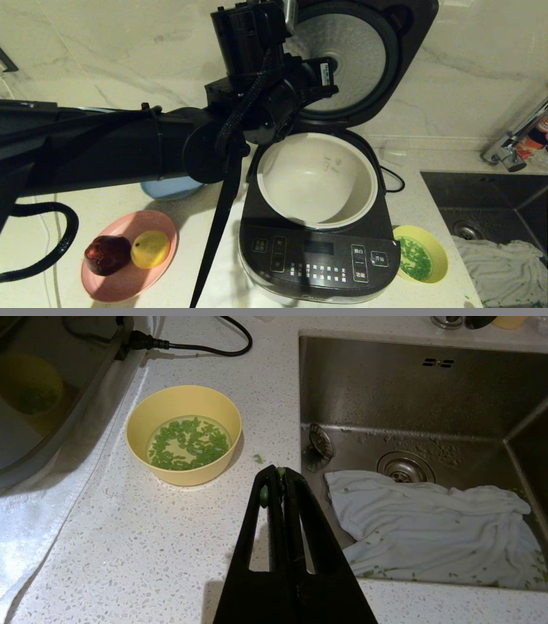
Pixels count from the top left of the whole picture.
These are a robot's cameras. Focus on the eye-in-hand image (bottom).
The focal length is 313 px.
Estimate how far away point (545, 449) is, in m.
0.495
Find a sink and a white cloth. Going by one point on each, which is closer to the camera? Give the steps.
Sink: pixel (425, 398), depth ≈ 52.1 cm
White cloth: pixel (429, 524), depth ≈ 47.0 cm
Compare the depths: 47.0 < 52.1
Answer: white cloth
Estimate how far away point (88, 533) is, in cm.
32.4
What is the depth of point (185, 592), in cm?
28.9
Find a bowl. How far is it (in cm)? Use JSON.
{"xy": [184, 479], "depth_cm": 31.9}
